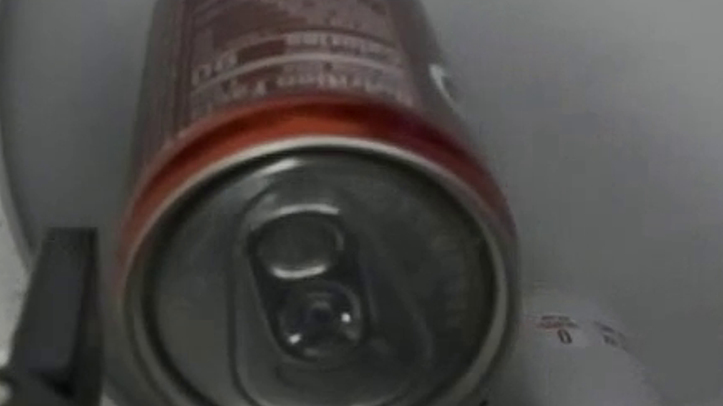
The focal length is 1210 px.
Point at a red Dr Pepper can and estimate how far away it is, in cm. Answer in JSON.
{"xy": [315, 290], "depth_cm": 16.4}
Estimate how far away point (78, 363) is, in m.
0.128
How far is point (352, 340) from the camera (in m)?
0.168
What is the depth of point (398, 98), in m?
0.164
